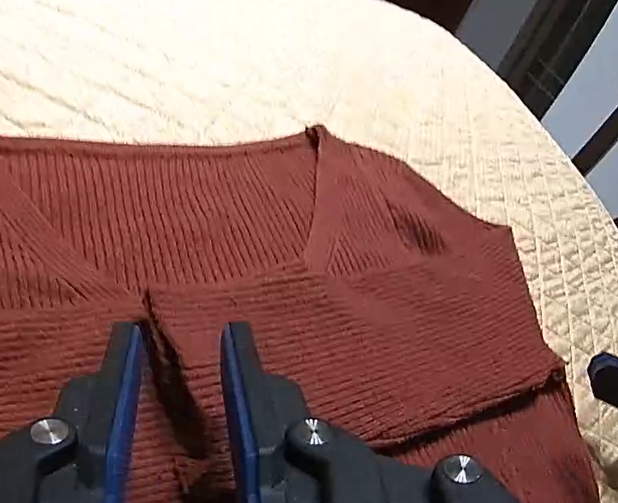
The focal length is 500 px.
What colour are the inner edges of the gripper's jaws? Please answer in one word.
Blue
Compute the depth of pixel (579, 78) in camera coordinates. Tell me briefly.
Roughly 127.0 centimeters.
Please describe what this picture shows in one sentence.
A ribbed, rust-red knit garment lies partly folded on a cream quilted surface, with the dark jaws of a gripper visible at the bottom of the picture.
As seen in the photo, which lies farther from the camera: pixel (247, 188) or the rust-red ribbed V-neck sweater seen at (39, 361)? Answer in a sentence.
Pixel (247, 188) sits farther back.
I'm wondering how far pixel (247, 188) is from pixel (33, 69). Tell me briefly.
~14.2 centimeters
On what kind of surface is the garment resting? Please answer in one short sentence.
It is resting on a cream-coloured quilted cover.
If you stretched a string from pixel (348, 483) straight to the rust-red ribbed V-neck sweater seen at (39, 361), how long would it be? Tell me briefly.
Roughly 11.1 centimeters in a straight line.
